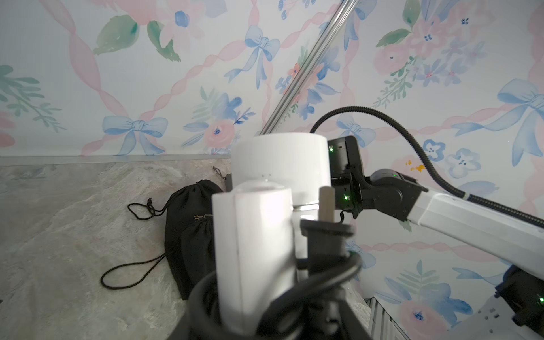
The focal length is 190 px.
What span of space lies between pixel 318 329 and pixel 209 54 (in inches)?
21.92

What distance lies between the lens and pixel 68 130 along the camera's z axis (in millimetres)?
389

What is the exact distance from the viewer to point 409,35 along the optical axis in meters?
0.575

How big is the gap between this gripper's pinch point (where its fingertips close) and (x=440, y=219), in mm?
319

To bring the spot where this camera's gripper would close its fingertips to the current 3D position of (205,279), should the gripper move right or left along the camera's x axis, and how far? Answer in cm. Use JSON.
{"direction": "left", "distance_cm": 2.8}

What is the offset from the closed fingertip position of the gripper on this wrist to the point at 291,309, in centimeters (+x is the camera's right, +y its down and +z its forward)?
(0.7, -0.9, -3.4)

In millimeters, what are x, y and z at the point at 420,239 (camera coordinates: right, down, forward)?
(475, 194, 591)

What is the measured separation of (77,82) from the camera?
35.1cm

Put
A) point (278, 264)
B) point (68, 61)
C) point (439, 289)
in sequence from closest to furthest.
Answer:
point (278, 264) → point (68, 61) → point (439, 289)

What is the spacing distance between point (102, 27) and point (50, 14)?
0.198 feet

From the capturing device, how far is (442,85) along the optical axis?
1.772ft

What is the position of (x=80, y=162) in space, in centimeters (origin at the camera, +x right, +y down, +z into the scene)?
(-40.4, -2.2, 41.0)

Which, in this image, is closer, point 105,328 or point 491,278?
point 105,328

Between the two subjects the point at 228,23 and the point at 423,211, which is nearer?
the point at 423,211

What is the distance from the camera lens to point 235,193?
6.7 centimetres

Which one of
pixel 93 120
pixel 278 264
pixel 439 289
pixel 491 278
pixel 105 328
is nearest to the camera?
pixel 278 264

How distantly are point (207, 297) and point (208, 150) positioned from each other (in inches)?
27.04

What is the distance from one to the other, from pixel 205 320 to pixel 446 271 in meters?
0.776

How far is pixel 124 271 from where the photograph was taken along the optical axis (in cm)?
32.3

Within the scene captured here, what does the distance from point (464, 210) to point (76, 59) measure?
0.660 meters

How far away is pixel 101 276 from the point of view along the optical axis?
30.2cm

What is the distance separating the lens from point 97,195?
1.256 ft

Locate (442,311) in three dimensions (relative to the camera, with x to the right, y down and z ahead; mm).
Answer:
(527, 391, 574)

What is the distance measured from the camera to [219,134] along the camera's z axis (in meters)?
0.699

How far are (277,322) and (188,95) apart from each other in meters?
0.560

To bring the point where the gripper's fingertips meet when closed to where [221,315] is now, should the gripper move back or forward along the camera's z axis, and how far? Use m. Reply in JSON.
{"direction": "back", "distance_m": 0.025}
